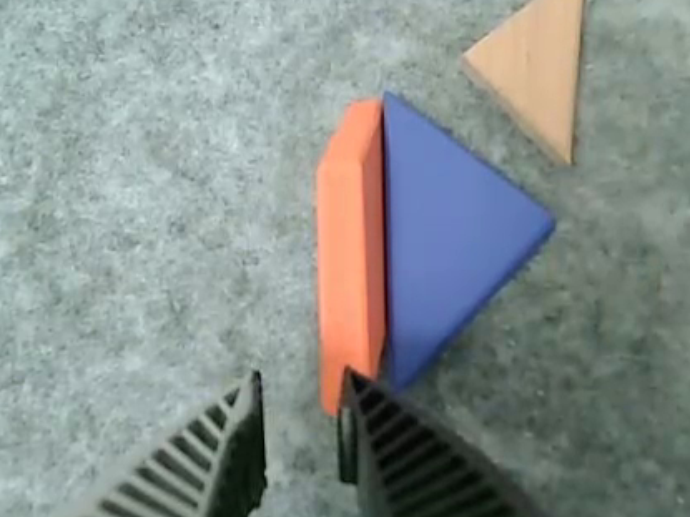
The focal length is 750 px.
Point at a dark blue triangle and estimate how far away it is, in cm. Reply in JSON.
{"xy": [454, 228], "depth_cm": 14.4}
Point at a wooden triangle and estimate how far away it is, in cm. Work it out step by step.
Location: (536, 62)
Endpoints: (462, 56), (579, 64)
Size in the image = √((579 - 462)² + (64 - 56)²) = 117 px
Physical size ≈ 2.3 cm
Depth = focal length × physical size / size in the image = 750 × 2.3 / 117 = 14.7 cm
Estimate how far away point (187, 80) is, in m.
0.18
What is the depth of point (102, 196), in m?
0.17
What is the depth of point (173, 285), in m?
0.17
